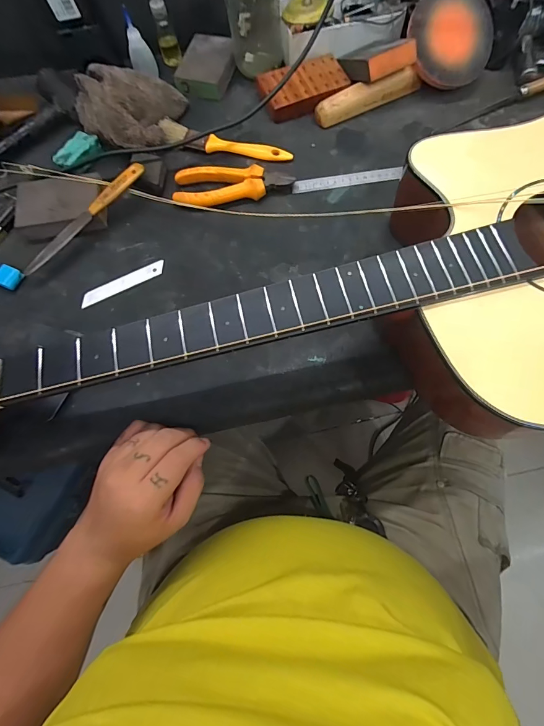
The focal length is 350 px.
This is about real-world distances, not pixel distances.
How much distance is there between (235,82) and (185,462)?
1.776ft

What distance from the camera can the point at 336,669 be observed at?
24.5 centimetres

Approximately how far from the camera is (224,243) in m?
0.435

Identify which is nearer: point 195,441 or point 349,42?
point 195,441

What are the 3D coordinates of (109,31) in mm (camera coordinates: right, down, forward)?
(-219, -449, 465)

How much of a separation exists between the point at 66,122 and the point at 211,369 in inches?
15.95

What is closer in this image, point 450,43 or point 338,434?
point 450,43

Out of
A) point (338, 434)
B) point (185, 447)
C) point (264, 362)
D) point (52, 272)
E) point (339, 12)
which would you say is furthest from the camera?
point (338, 434)

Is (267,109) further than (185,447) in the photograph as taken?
Yes

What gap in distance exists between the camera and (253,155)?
18.23 inches

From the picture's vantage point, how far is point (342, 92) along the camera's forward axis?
0.457m

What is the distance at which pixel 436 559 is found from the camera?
1.478 feet

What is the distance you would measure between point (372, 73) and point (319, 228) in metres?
0.215

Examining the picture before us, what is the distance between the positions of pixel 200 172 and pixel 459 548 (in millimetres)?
577

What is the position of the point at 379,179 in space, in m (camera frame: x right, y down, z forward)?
(0.143, -0.245, 0.451)

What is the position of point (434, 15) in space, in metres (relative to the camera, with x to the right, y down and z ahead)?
(0.214, -0.458, 0.430)

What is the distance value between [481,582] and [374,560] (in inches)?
7.45

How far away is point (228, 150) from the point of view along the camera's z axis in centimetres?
47.3

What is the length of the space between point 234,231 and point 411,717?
1.480 feet

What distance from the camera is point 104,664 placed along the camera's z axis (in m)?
0.271

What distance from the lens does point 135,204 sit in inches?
17.88

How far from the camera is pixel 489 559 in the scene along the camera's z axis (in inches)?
17.91

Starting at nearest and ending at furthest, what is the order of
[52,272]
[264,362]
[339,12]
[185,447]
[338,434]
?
1. [185,447]
2. [264,362]
3. [52,272]
4. [339,12]
5. [338,434]
